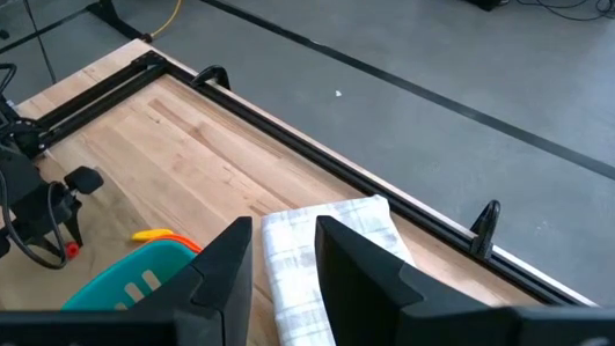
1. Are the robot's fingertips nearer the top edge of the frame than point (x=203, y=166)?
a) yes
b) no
b
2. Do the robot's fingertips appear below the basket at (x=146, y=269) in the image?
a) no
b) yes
a
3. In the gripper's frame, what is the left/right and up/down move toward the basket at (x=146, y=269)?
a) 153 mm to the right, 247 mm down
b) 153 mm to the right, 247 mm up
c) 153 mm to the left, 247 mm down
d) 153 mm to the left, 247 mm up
c
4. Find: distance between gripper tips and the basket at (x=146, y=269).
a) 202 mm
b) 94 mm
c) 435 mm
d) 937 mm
c
